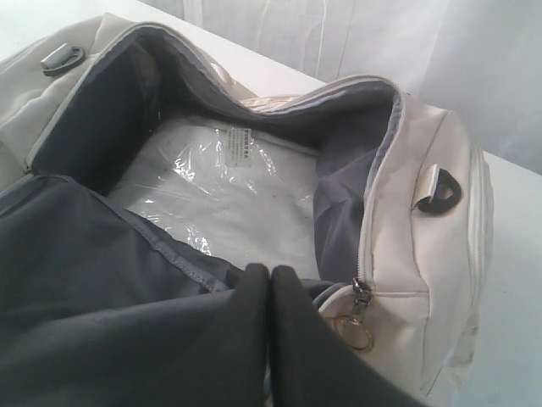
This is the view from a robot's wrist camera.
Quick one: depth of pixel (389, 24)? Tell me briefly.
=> The camera is 74.4 cm from pixel (389, 24).
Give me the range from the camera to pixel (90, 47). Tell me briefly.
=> Close to 42.5 cm.
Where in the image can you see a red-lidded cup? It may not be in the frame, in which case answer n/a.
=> n/a
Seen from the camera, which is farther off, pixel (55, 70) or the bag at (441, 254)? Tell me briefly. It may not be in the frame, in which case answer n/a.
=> Pixel (55, 70) is the farther one.
